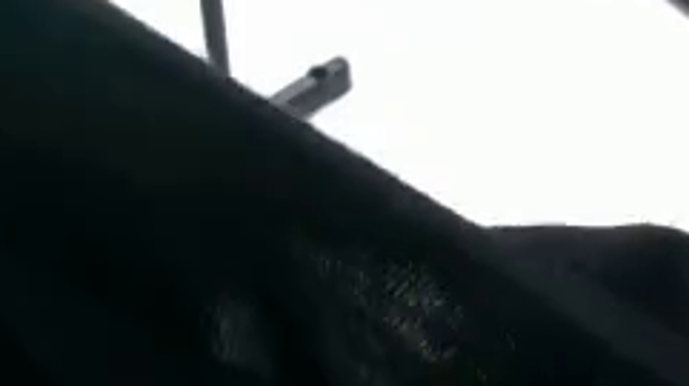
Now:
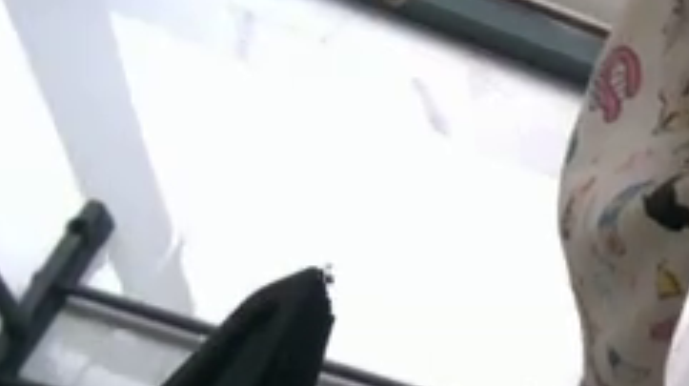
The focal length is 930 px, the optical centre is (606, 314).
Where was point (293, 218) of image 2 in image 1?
[517, 142]
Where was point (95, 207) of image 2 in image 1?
[340, 63]
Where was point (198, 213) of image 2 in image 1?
[432, 105]
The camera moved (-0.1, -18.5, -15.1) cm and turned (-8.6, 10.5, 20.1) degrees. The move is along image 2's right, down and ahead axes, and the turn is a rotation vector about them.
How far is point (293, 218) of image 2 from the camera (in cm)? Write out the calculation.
Same point in image 1: (517, 142)
Lens distortion: small
With the camera's turn undone = (517, 142) rotated by (8.6, -10.5, -20.1) degrees = (252, 61)
Disparity in y = 61 - 218 = -157 px
Pixels from centre = 61 - 314 = -253 px
Depth = (focal length · move down - pixels from centre · move ahead) / disparity = (930 · (-18.5) - (-253) · (-15.1)) / (-157) = (-17205 - 3820.3) / (-157) = -21025.3 / (-157) = 133.9 cm
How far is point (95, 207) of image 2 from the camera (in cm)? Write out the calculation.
Same point in image 1: (340, 63)
Lens distortion: small
With the camera's turn undone = (340, 63) rotated by (8.6, -10.5, -20.1) degrees = (19, 36)
Disparity in y = 36 - 207 = -171 px
Pixels from centre = 36 - 314 = -278 px
Depth = (focal length · move down - pixels from centre · move ahead) / disparity = (930 · (-18.5) - (-278) · (-15.1)) / (-171) = (-17205 - 4197.8) / (-171) = -21402.8 / (-171) = 125.2 cm
